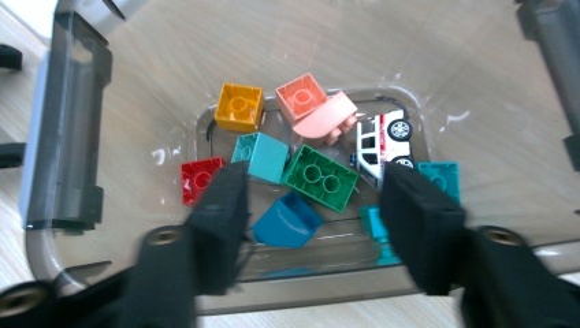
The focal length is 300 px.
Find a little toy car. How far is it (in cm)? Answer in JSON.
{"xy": [383, 131], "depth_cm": 20.9}
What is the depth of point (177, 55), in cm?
27.5
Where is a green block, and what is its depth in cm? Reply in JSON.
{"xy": [316, 176], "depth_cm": 21.1}
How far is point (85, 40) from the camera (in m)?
0.14
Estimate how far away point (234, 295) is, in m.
0.10
